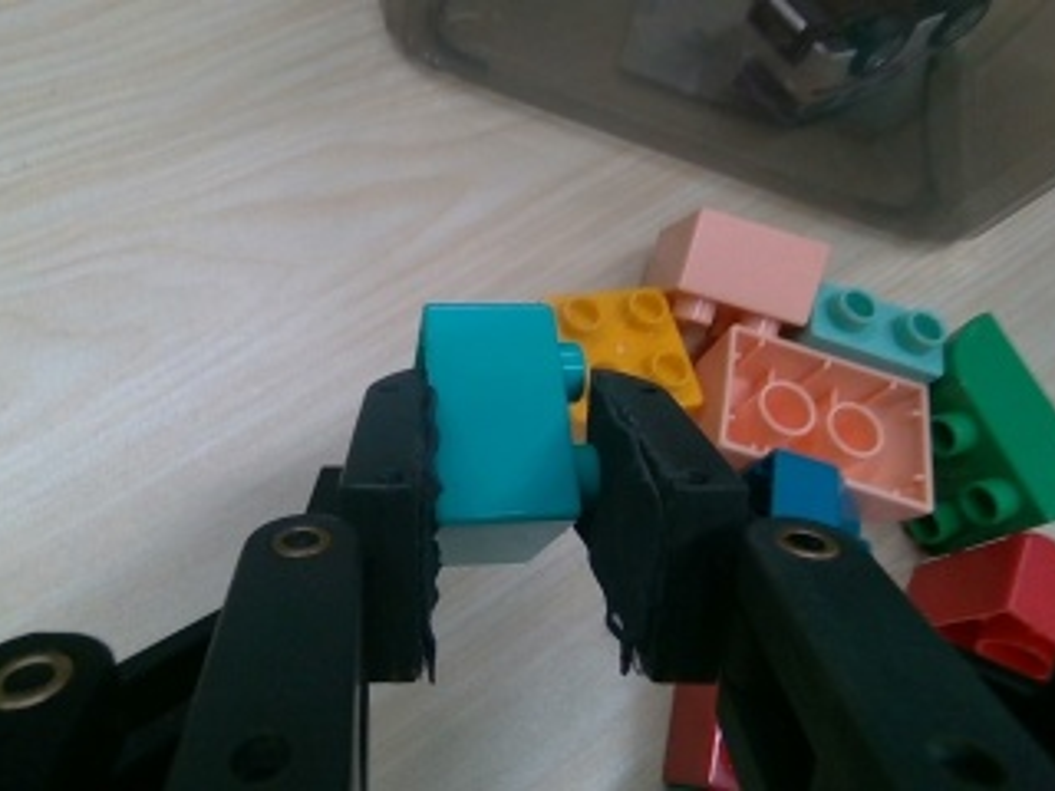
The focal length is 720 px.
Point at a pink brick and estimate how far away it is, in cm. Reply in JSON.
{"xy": [792, 400], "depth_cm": 16.2}
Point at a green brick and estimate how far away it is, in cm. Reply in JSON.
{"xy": [1017, 472], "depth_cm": 15.0}
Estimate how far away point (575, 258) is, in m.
0.197
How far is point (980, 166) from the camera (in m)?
0.185
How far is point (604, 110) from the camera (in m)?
0.207
